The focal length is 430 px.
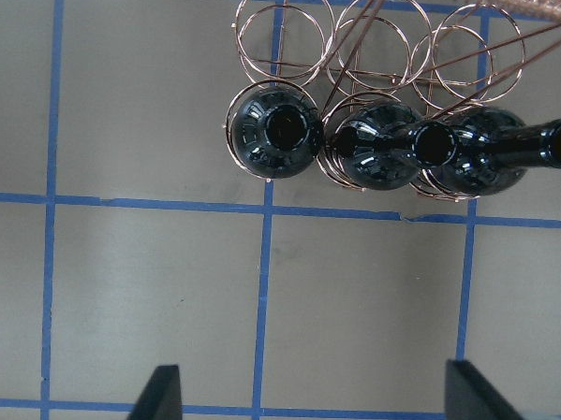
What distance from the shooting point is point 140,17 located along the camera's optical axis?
476 millimetres

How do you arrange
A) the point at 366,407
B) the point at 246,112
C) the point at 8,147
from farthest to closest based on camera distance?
the point at 366,407 → the point at 8,147 → the point at 246,112

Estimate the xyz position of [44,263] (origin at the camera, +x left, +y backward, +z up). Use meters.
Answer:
(0.267, -0.489, -0.060)

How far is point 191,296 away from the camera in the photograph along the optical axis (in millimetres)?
497

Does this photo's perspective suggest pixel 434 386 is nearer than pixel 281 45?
No

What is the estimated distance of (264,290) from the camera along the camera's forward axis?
0.500 metres

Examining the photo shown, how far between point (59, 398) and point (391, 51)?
21.66 inches

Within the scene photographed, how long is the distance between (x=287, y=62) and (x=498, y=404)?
432 mm

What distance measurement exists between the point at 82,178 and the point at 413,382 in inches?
17.69

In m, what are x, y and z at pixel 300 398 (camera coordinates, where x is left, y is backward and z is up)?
(-0.023, -0.509, -0.222)

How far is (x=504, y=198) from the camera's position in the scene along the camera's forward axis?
504 millimetres

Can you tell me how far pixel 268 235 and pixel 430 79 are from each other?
25.4 centimetres

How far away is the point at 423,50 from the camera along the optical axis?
490mm

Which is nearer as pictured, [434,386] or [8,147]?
[8,147]

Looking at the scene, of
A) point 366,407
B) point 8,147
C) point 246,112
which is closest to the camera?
point 246,112

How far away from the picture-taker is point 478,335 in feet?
1.679

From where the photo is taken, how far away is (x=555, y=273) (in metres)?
0.511

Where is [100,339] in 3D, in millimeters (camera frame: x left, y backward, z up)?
(206, -497, -148)

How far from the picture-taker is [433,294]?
0.507 meters

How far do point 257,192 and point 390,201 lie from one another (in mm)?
153

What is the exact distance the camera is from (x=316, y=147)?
33.5 cm

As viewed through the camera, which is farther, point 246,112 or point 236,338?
point 236,338

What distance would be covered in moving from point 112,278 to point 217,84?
24.9cm
